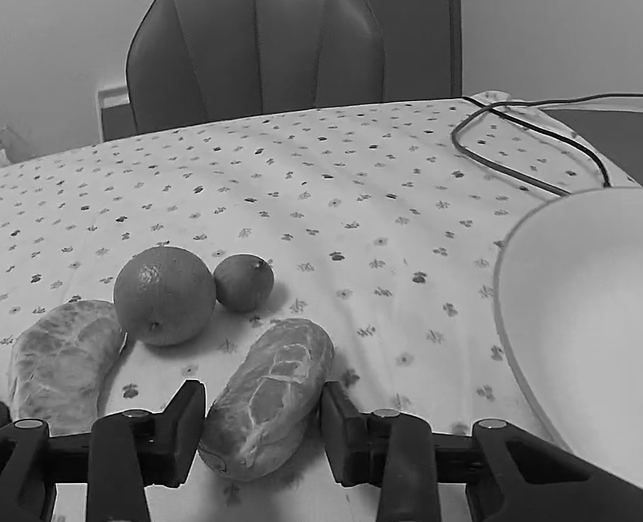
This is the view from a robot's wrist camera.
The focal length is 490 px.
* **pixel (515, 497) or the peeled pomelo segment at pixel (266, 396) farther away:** The peeled pomelo segment at pixel (266, 396).
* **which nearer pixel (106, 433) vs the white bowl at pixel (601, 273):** Pixel (106, 433).
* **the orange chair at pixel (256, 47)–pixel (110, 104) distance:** 998 mm.
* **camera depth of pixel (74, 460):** 81 mm.
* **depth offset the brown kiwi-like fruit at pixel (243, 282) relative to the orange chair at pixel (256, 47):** -683 mm.
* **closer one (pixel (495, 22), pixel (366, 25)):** Pixel (366, 25).
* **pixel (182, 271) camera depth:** 194 mm.
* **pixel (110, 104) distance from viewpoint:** 1639 mm.
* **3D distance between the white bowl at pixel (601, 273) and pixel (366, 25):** 720 mm.
